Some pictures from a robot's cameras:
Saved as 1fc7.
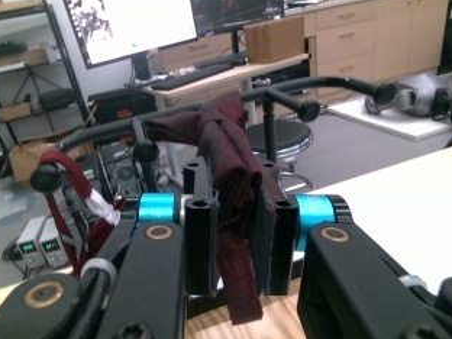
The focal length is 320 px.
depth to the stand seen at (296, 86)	0.21 meters
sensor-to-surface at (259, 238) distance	0.09 meters
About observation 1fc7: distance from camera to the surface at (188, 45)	2.32 meters
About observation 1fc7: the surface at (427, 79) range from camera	2.19 meters
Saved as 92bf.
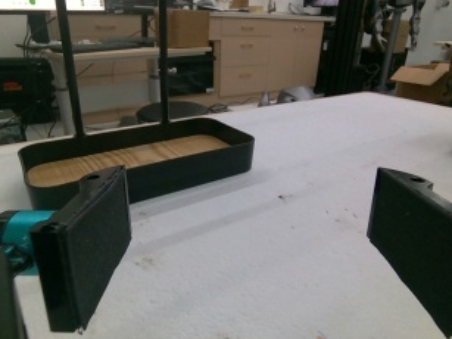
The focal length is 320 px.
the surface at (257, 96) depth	3.31 meters
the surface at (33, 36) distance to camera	1.50 meters
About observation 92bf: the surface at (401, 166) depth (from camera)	0.34 meters
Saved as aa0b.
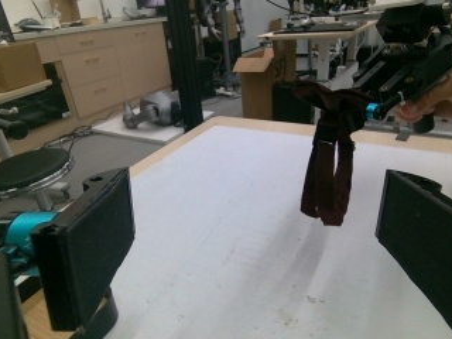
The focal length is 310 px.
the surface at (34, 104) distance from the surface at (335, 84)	2.37 meters
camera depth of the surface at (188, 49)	1.42 meters
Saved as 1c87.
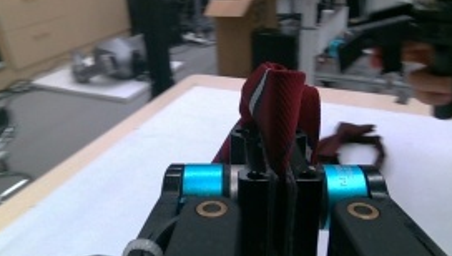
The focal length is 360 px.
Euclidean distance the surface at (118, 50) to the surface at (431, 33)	2.37 meters
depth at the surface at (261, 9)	2.44 meters
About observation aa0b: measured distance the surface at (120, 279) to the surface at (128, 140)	2.28 meters
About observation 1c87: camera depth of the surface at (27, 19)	2.68 meters
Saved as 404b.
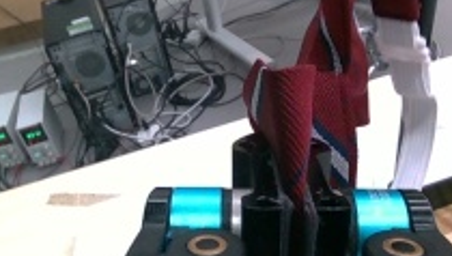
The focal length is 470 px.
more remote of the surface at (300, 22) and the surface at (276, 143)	the surface at (300, 22)
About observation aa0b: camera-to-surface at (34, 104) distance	2.47 meters
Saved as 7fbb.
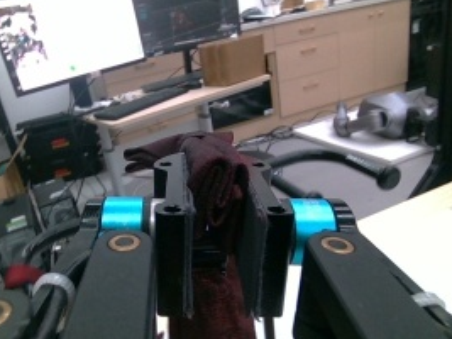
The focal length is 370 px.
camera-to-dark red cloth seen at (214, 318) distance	0.11 meters
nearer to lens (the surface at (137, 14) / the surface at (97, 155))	the surface at (137, 14)
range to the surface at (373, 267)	0.07 meters
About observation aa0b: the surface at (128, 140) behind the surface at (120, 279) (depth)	2.14 meters
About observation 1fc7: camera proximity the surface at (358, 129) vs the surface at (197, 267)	the surface at (197, 267)
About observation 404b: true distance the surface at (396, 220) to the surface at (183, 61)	1.74 meters
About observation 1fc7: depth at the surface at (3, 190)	2.26 meters
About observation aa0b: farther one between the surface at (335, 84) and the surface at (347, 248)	the surface at (335, 84)
